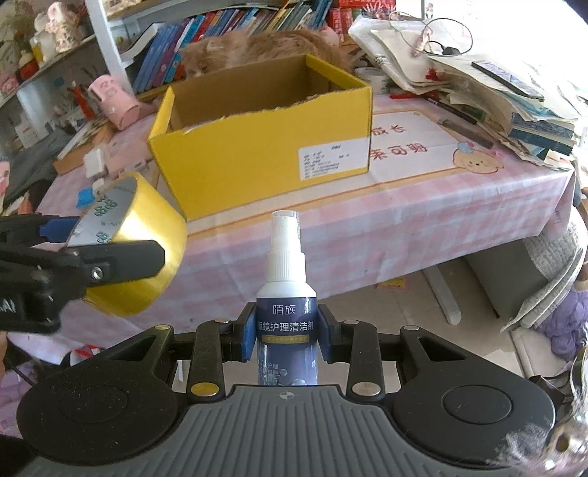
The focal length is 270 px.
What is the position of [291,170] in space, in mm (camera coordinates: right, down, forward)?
(9, -84, 306)

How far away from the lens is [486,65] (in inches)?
14.06

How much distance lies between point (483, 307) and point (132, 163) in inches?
49.39

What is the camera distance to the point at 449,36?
19.55 inches

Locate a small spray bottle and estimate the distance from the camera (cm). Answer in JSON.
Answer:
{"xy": [287, 315], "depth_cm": 11.6}

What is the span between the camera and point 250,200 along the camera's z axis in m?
0.323

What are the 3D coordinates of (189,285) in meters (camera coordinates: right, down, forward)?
(-0.117, 0.051, 0.324)

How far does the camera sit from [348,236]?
1.027 feet

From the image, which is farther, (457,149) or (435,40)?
(435,40)

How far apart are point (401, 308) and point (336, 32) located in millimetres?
1007

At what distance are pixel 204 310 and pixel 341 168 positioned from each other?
268 millimetres

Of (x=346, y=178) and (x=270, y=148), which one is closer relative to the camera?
(x=270, y=148)

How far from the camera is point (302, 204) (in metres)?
0.315

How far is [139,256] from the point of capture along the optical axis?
0.106 meters

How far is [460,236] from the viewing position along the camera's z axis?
14.51 inches

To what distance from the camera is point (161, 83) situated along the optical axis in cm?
68.4

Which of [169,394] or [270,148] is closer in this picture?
[169,394]

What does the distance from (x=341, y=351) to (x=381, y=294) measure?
3.370 feet
